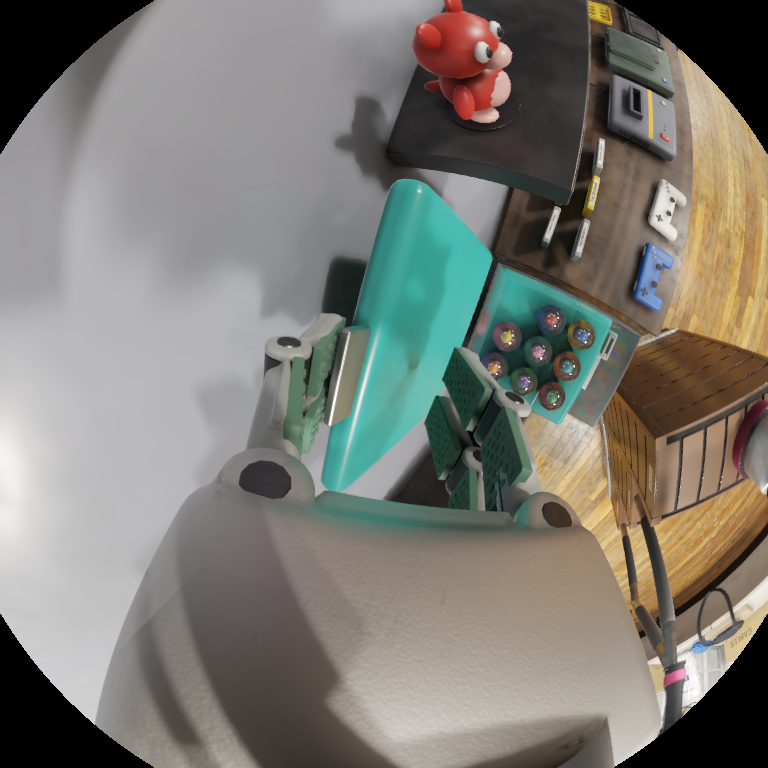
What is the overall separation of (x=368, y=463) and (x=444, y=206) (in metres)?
0.169

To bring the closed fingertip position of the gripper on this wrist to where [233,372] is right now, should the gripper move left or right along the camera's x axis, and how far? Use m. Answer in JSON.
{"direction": "left", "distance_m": 0.088}

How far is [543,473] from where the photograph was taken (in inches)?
50.74

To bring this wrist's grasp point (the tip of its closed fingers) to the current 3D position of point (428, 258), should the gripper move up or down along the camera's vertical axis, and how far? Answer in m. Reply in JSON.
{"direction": "up", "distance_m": 0.063}

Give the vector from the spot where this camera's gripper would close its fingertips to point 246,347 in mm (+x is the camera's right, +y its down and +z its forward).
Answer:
(-80, -23, 9)

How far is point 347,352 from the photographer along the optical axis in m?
0.110

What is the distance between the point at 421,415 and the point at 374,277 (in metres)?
0.179

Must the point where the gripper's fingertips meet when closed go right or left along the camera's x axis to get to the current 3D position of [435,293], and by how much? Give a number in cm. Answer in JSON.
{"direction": "right", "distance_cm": 2.7}

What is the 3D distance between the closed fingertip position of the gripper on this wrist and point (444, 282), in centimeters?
7.6

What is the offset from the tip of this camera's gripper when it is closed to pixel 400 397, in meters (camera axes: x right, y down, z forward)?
(0.009, 0.006, 0.051)

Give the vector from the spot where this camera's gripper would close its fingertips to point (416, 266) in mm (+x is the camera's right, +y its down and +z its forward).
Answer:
(12, -56, -16)

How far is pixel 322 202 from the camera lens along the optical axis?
131 mm

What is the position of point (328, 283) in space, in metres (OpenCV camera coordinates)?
(-0.038, -0.069, 0.174)

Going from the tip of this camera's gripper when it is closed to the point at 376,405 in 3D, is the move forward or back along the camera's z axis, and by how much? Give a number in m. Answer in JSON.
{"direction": "forward", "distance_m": 0.020}

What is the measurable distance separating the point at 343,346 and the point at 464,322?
0.562ft

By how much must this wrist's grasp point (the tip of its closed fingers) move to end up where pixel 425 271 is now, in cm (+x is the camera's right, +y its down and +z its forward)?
(1.8, -5.8, -0.6)

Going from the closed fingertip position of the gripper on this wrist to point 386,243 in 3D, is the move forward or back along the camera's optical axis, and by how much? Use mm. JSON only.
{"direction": "back", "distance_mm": 27}

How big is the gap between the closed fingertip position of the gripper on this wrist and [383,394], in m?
0.022

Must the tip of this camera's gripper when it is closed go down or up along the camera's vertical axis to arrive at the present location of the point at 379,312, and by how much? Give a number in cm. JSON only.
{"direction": "up", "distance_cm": 3.4}

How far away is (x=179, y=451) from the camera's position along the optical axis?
4.71 inches
